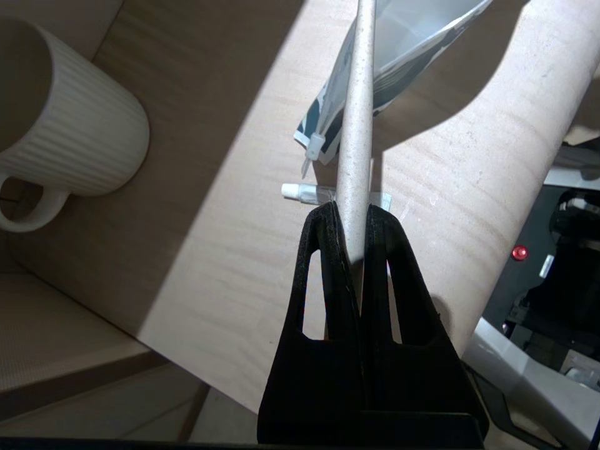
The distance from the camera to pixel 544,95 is 259 mm.
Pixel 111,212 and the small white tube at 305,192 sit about 155 mm from each other.
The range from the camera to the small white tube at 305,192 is 274 mm.
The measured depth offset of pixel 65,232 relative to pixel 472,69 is 55 mm.
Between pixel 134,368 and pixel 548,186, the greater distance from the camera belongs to pixel 548,186.
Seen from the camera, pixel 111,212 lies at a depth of 317 mm.
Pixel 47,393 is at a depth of 210 mm.
